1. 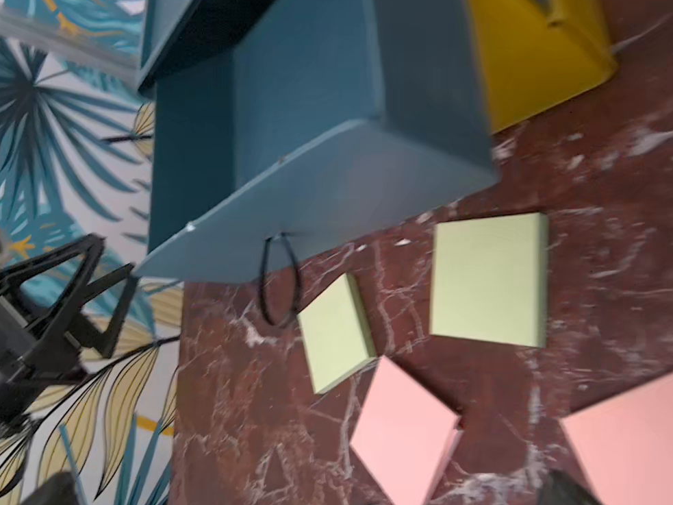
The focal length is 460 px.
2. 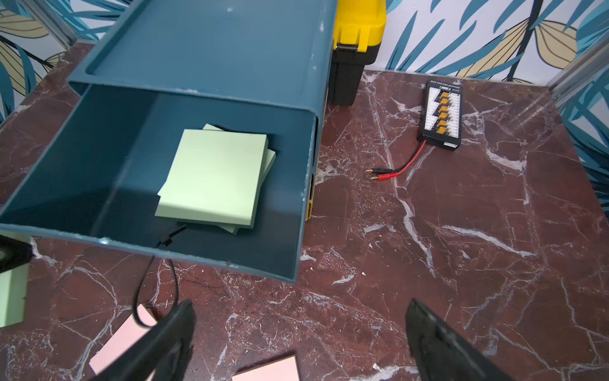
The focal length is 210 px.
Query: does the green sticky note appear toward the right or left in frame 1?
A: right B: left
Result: A
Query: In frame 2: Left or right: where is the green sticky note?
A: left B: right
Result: A
